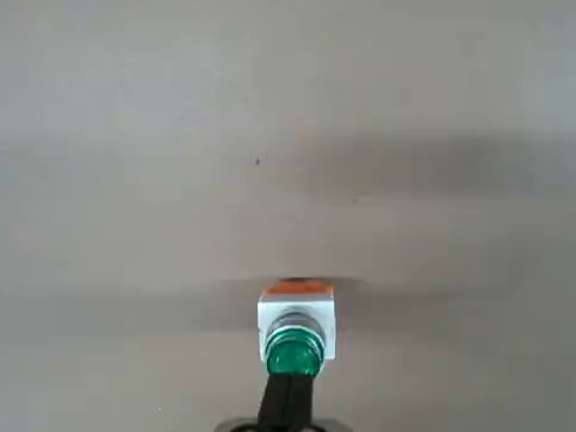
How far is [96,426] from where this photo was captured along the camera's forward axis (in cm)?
28.2

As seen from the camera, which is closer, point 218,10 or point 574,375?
point 218,10

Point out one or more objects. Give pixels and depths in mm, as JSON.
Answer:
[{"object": "green switch", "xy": [295, 351], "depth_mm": 188}]

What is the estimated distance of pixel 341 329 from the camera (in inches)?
10.37

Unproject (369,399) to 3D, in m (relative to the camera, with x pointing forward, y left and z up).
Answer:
(0.270, -0.049, -0.111)

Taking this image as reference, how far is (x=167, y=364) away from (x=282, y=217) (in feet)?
0.367

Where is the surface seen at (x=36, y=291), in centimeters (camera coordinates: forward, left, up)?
(26.9, 14.3, -4.3)

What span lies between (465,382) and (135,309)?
0.200 meters

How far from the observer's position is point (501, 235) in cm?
24.9

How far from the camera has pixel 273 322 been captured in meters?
0.212

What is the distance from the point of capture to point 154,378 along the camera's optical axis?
27.5cm

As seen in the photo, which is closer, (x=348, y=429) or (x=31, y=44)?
(x=31, y=44)

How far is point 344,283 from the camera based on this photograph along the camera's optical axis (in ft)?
0.848

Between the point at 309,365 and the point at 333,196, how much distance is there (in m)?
0.098

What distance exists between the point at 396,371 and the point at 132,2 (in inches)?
9.59

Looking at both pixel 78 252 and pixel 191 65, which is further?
pixel 78 252

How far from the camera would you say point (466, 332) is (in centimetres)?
26.0

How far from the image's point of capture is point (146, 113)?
0.813 ft
